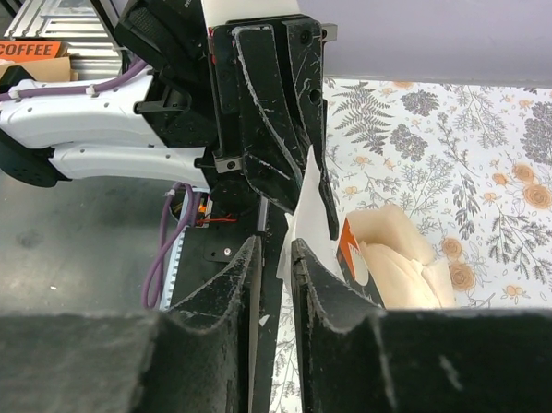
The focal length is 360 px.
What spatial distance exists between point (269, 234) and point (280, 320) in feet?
0.40

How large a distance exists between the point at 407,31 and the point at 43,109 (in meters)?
0.56

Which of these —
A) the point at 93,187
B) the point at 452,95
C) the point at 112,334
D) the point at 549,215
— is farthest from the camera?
the point at 452,95

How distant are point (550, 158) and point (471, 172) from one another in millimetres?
128

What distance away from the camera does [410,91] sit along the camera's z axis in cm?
62.1

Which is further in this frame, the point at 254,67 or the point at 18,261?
the point at 18,261

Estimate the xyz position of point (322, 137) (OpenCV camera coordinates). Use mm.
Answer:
(26, -39, 203)

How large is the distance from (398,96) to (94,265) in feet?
1.81

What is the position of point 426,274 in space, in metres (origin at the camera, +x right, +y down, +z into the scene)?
(0.156, 0.070, 0.372)

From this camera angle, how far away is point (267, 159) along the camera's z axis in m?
0.23

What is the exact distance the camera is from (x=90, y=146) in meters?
0.41

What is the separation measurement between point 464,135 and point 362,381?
0.63 meters

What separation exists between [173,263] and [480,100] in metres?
0.56

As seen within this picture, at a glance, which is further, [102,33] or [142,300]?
[102,33]

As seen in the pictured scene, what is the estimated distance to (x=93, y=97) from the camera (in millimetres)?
352

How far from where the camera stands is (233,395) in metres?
0.06

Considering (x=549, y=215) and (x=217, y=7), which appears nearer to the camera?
(x=217, y=7)

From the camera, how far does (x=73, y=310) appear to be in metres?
0.48

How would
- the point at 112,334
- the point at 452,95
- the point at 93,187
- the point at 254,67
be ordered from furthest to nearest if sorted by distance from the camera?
the point at 452,95 > the point at 93,187 > the point at 254,67 > the point at 112,334

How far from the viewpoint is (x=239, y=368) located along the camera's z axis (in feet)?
0.21

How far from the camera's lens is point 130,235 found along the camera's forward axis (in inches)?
20.76

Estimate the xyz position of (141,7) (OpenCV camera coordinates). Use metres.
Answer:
(-0.091, -0.135, 0.244)

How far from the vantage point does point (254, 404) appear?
42.5 cm
